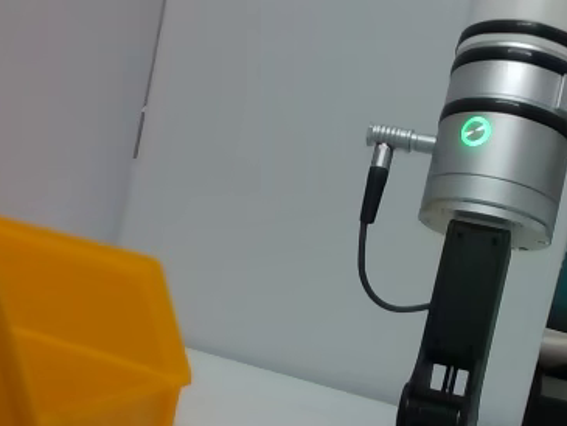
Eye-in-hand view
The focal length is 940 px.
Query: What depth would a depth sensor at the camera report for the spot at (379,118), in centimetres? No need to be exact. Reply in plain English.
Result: Close to 82 cm.
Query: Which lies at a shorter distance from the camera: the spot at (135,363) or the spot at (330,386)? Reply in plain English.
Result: That would be the spot at (135,363).
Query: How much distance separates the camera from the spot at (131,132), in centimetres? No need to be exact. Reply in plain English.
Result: The depth is 88 cm.
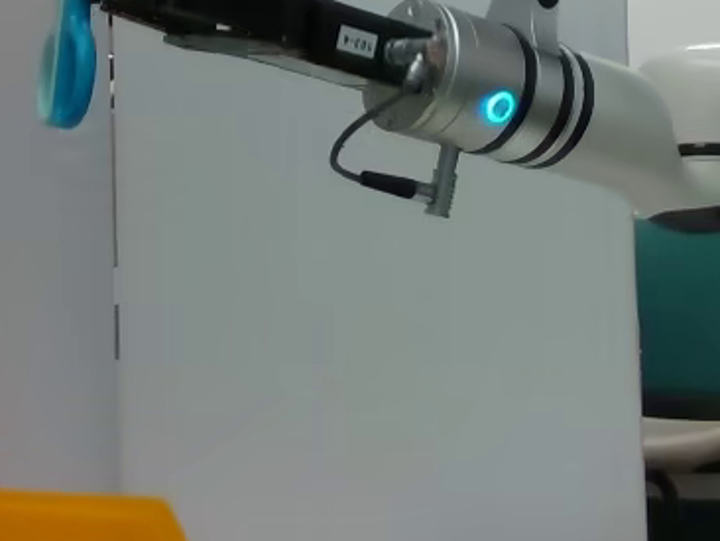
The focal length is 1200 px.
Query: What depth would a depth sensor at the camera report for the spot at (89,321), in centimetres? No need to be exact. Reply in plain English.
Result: Close to 90 cm.
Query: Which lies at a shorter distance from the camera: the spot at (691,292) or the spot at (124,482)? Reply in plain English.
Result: That would be the spot at (124,482).
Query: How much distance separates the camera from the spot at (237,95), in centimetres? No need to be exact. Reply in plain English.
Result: The depth is 91 cm.
